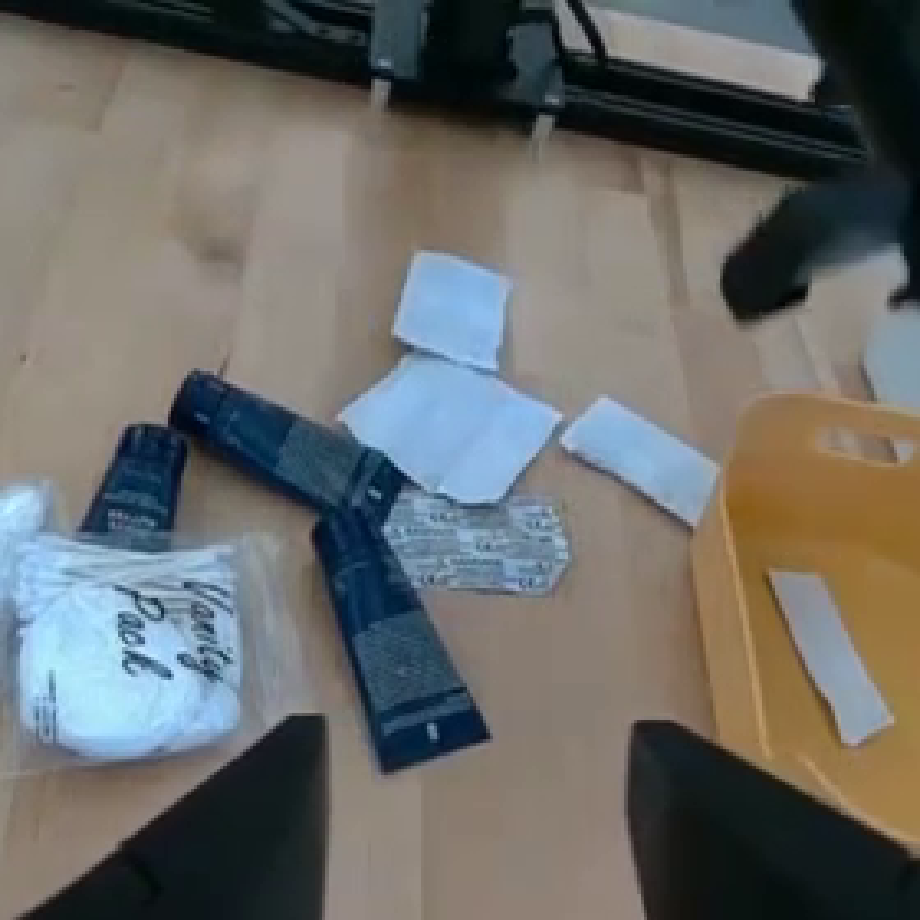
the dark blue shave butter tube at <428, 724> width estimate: 0.035 meters
